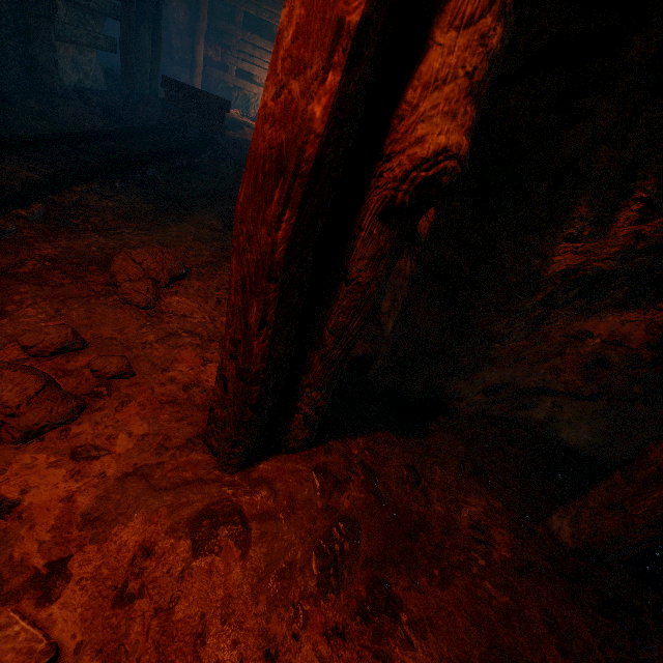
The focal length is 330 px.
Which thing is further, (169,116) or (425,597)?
(169,116)

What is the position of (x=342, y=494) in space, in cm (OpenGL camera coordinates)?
(5, -77, -157)

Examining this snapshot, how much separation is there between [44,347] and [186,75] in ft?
48.4

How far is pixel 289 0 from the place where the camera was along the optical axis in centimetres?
69

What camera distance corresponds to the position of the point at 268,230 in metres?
0.86

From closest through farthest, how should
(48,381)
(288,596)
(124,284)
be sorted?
(288,596), (48,381), (124,284)

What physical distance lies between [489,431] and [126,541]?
229cm

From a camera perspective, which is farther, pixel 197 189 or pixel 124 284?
pixel 197 189

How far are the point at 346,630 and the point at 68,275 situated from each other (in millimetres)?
2433

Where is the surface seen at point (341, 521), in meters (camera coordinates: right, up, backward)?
(0.04, -0.84, -1.46)

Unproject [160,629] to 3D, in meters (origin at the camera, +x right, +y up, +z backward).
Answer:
(-0.54, -0.94, -1.05)

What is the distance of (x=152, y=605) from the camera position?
1063 mm

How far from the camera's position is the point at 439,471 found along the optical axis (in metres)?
2.00

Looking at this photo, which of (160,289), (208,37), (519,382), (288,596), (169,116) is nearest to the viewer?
(288,596)

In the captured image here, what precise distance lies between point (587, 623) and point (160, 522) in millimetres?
1856

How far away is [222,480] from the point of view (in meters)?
1.40

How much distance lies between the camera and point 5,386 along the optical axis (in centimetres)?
136

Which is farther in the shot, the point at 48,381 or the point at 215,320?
the point at 215,320

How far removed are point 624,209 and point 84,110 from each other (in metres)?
6.96

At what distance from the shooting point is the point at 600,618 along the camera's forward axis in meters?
1.46

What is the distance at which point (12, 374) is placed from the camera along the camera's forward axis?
1388 millimetres

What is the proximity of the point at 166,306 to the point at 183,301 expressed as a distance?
12 centimetres

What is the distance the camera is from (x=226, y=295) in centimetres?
246
